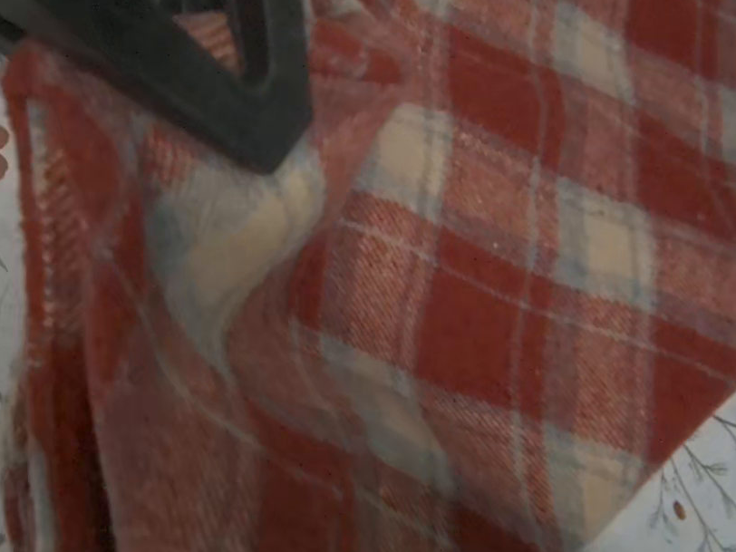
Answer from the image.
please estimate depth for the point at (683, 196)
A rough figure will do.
0.31 m.
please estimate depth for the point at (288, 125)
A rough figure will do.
0.12 m.
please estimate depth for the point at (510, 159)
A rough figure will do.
0.27 m.
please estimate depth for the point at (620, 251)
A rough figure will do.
0.29 m.
